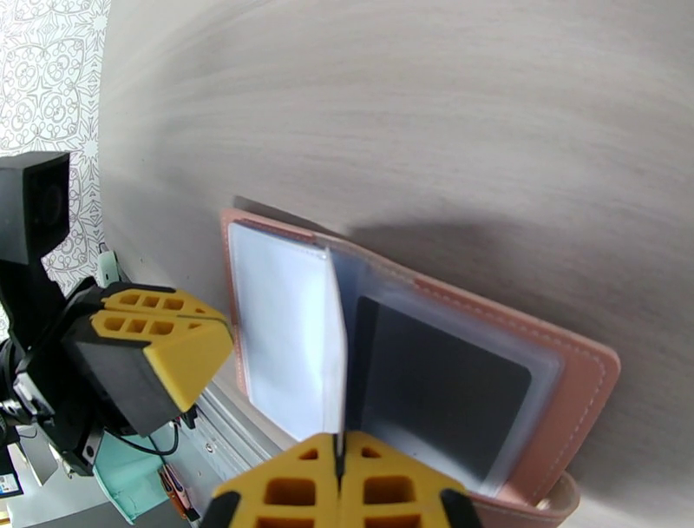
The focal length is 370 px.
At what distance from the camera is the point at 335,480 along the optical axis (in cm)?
6.6

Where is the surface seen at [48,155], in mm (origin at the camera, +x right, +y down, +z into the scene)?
(-135, -51, 113)

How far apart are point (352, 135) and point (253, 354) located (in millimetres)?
110

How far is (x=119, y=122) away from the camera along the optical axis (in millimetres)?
300

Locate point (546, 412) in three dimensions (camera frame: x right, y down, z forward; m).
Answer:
(0.051, 0.036, 0.076)

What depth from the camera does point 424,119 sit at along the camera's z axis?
0.285 ft

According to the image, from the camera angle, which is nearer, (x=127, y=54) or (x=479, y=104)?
(x=479, y=104)

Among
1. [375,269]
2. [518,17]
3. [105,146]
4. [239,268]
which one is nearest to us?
[518,17]

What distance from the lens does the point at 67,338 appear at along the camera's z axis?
0.393ft

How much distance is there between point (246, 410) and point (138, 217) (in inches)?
7.90

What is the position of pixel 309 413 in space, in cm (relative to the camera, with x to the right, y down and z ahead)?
(-1.5, 6.0, 14.3)

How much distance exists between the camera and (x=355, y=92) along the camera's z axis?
9.9 cm

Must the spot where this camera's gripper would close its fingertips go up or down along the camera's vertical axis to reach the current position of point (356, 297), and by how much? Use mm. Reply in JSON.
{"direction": "up", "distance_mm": 40}

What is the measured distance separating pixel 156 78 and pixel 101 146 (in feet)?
0.931

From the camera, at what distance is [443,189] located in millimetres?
89

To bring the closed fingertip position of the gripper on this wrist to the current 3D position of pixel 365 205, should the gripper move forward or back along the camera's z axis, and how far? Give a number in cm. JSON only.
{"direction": "forward", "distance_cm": 1.8}

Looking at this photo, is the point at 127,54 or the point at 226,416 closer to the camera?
the point at 226,416

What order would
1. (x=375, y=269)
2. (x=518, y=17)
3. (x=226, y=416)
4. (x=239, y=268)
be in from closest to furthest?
(x=518, y=17) < (x=375, y=269) < (x=239, y=268) < (x=226, y=416)

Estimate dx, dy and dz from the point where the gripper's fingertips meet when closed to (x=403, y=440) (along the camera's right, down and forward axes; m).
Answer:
(0.017, 0.008, 0.020)

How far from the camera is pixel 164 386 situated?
5.09 inches

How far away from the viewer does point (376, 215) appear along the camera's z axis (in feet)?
0.347

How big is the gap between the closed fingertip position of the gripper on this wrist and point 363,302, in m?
0.044

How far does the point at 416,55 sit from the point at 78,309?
17.8 centimetres

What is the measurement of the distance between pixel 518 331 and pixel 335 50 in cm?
9.7

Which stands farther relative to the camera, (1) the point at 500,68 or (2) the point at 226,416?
(2) the point at 226,416

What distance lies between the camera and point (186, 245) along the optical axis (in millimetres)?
212

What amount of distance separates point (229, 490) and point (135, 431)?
0.124m
